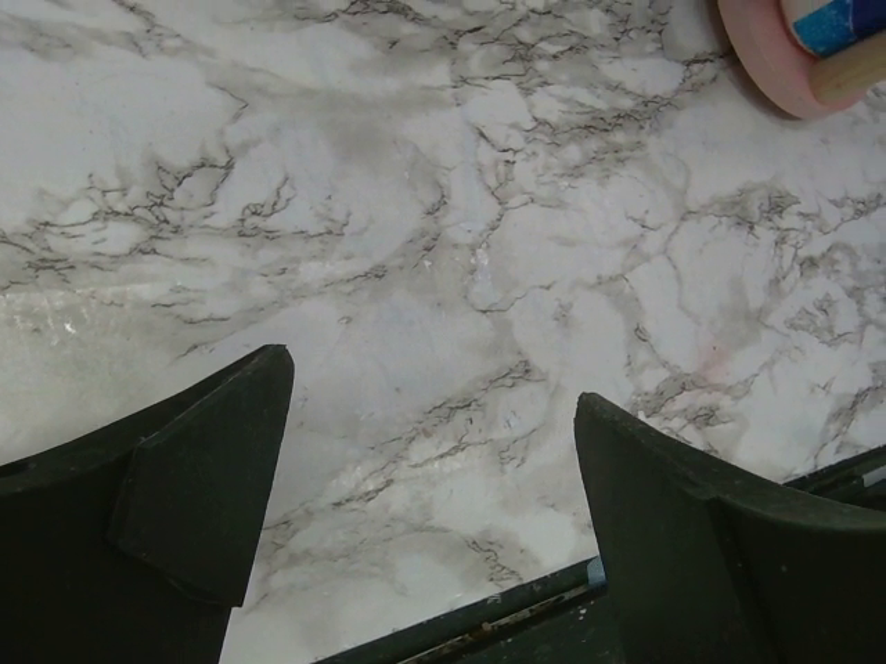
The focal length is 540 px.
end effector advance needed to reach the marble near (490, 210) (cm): 15.9
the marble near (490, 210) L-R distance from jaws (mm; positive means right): 30
